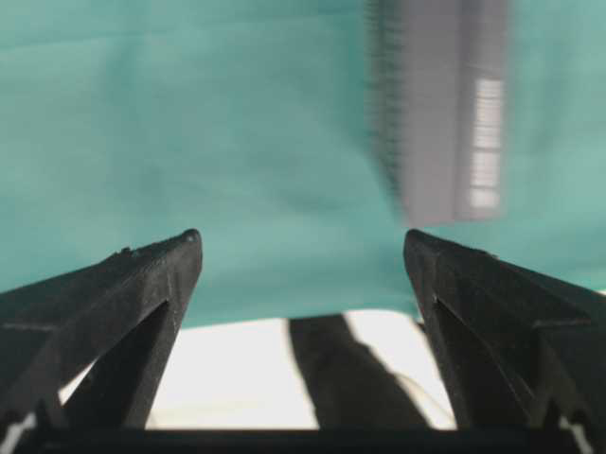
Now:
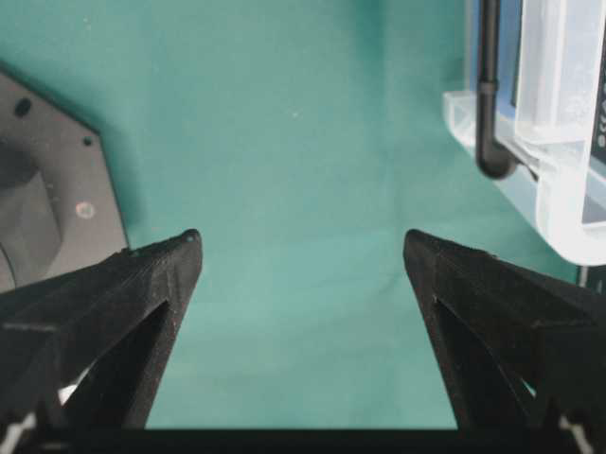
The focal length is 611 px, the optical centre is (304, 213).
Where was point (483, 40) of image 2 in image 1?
out of view
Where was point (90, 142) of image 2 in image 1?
out of view
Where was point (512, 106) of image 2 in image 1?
out of view
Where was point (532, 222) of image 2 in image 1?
out of view
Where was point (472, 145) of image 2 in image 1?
out of view
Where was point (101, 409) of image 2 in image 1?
on the gripper
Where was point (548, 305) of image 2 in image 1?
on the gripper
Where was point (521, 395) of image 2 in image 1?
on the gripper
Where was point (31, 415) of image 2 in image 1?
on the gripper
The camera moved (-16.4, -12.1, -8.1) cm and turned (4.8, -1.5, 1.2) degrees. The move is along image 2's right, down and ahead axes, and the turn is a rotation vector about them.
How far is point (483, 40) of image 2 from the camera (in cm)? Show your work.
In image 1: out of view, so can't triangulate
Depth by eye ≈ 29.4 cm
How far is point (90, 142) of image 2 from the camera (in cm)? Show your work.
In image 1: out of view, so can't triangulate
Depth by eye ≈ 37.5 cm
